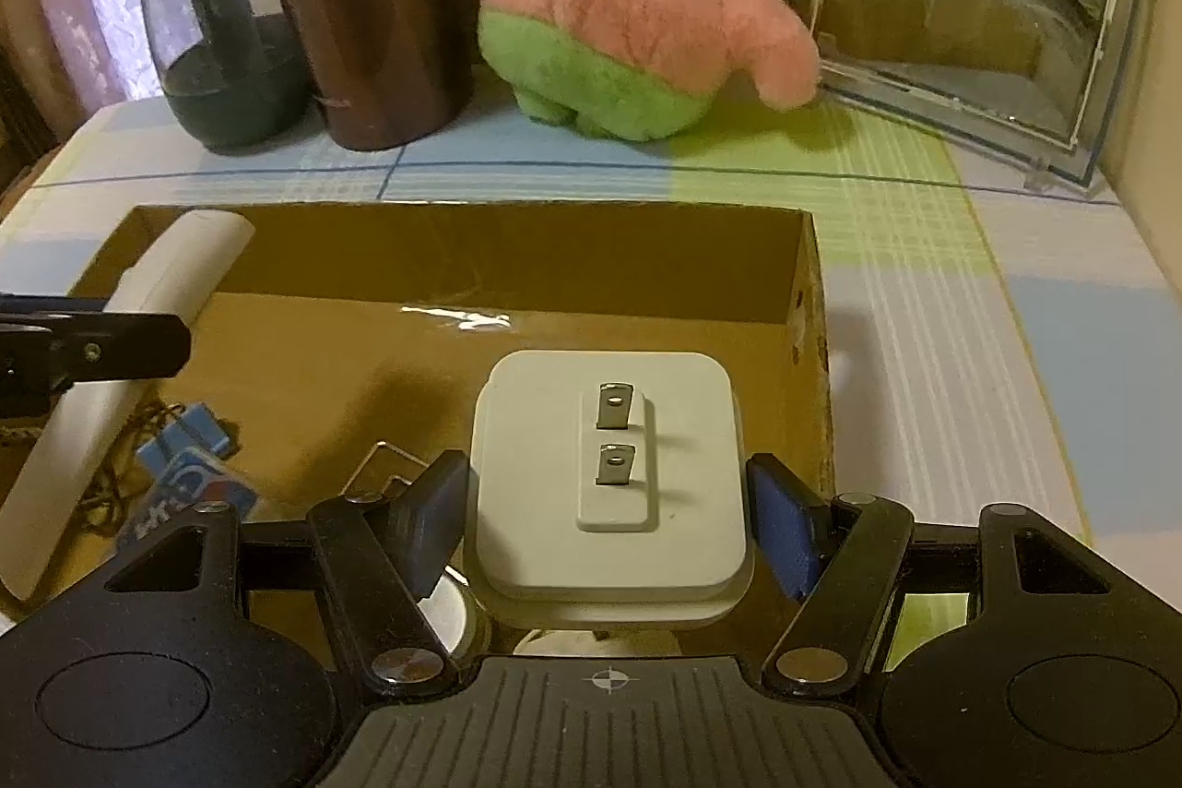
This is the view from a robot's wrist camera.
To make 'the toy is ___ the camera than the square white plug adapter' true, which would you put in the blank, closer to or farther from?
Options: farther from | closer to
farther from
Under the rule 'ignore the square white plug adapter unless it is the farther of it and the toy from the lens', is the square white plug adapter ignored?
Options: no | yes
yes
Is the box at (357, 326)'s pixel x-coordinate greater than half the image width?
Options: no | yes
no
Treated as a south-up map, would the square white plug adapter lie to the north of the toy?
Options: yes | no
yes
